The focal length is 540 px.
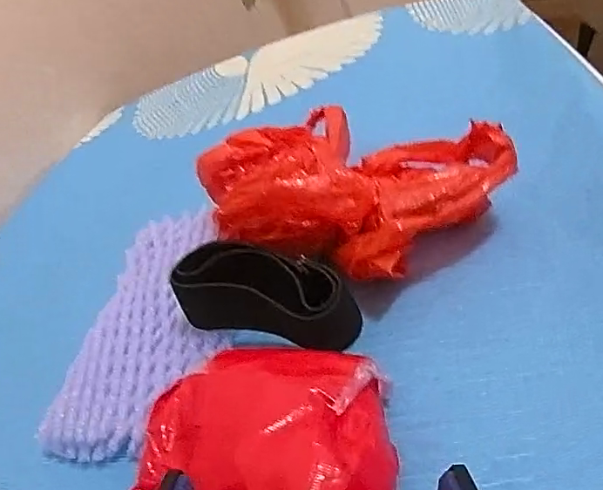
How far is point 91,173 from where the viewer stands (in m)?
0.44

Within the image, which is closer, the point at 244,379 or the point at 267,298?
the point at 244,379

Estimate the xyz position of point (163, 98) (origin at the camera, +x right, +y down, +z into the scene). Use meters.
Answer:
(-0.144, -0.159, 0.542)

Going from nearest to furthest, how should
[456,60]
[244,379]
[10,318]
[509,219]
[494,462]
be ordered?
[494,462] → [244,379] → [509,219] → [10,318] → [456,60]

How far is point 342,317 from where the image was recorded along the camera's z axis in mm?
173

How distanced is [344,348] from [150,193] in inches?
8.94

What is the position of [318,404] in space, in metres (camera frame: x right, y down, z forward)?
(0.004, 0.040, 0.132)

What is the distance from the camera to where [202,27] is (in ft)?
3.04

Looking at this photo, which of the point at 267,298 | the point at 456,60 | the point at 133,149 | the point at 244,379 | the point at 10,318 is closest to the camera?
the point at 244,379

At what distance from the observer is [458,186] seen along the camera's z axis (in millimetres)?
183

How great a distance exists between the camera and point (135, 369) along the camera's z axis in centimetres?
19.8

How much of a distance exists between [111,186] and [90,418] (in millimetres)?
250

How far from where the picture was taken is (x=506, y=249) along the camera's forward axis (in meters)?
0.19

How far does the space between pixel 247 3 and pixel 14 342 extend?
1.12 meters

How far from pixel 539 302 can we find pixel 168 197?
0.24 metres

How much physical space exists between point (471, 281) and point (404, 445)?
0.222 ft

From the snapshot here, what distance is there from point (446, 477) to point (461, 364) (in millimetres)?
56

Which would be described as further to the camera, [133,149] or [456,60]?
[133,149]

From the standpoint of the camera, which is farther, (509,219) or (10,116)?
(10,116)

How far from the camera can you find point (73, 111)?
21.72 inches

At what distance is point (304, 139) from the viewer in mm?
206

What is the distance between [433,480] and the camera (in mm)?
127

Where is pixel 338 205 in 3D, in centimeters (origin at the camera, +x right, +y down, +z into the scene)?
(1.3, -1.4, 18.7)
